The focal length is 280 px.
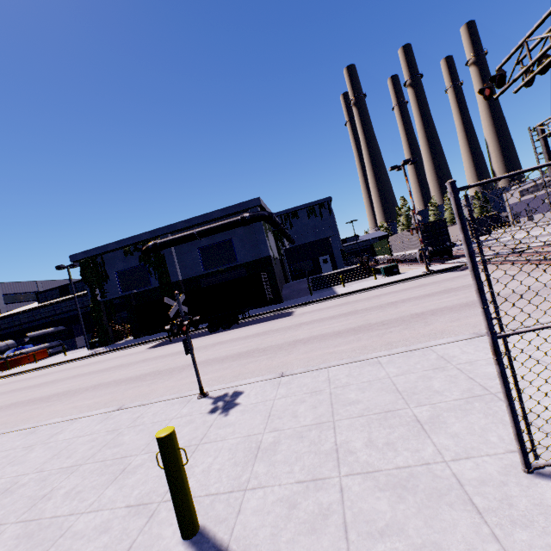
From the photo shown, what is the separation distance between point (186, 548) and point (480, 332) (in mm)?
7263

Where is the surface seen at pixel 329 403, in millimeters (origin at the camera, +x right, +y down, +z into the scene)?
(1035, 2460, 5301)

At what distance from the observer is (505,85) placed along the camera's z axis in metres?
11.3

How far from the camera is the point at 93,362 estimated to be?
21719 millimetres

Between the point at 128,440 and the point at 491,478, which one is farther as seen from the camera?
the point at 128,440

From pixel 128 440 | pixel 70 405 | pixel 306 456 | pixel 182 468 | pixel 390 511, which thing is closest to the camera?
pixel 390 511

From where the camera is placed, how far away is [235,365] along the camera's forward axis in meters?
10.6

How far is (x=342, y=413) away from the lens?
483 cm

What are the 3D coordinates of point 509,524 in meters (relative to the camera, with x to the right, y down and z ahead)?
(2.04, 2.17, 2.40)

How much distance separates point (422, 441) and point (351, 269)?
102 feet

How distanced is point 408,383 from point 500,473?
2363 millimetres

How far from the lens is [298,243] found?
5744 cm

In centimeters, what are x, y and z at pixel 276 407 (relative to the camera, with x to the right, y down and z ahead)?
(3, 273, 568)

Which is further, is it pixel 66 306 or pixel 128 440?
pixel 66 306

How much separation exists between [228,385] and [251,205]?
71.3ft

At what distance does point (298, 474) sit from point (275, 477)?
0.31 metres

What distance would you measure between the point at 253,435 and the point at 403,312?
9466 mm

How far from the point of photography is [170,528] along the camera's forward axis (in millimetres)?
3314

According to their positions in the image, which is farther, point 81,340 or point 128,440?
point 81,340

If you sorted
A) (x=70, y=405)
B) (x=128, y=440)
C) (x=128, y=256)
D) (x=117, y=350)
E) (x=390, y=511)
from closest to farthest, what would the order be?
(x=390, y=511) → (x=128, y=440) → (x=70, y=405) → (x=117, y=350) → (x=128, y=256)

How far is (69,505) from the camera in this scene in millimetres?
4242

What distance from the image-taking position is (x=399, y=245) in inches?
1388

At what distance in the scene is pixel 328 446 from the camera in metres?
4.05
